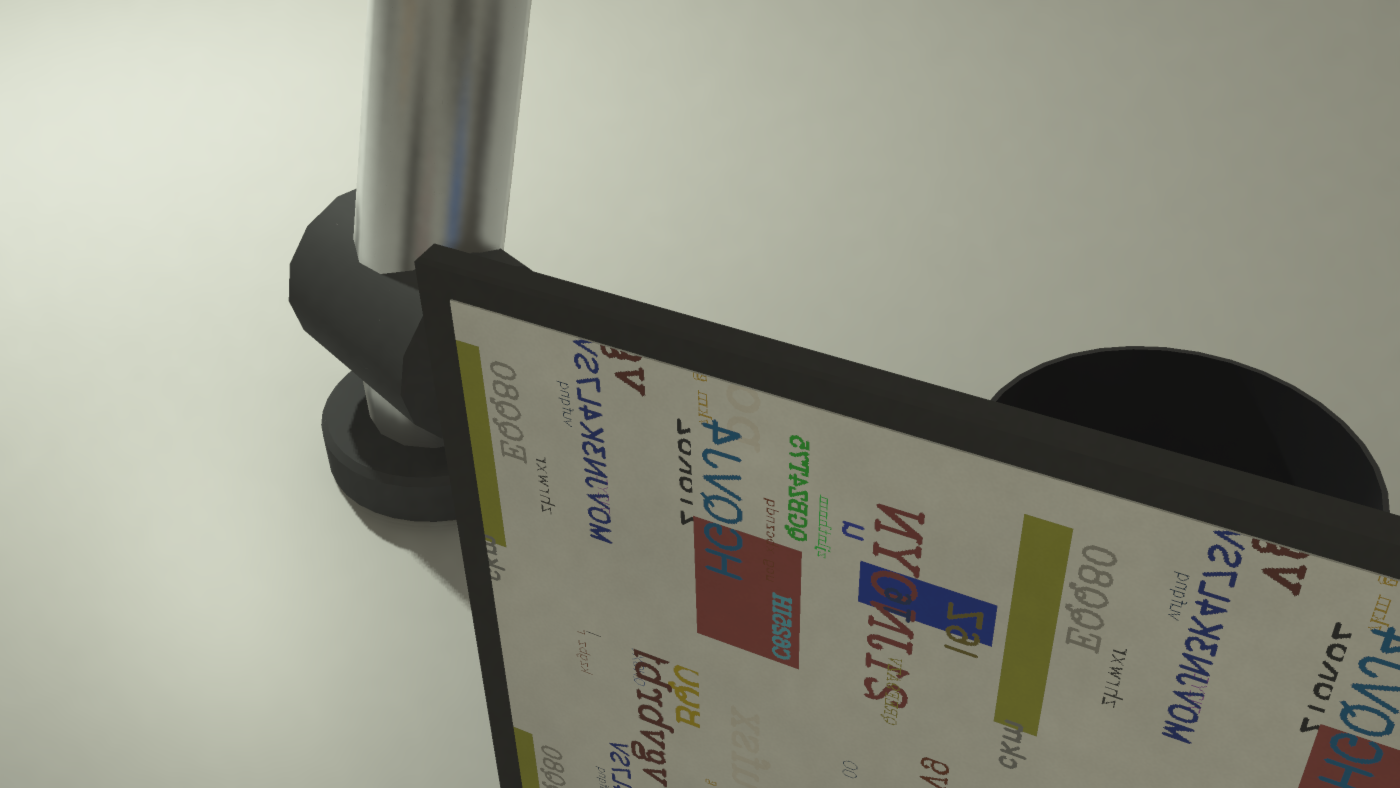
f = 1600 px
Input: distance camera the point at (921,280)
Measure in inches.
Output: 43.7 inches
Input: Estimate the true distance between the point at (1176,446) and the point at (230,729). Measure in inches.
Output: 20.9 inches
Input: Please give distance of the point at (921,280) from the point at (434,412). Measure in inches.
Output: 15.3 inches
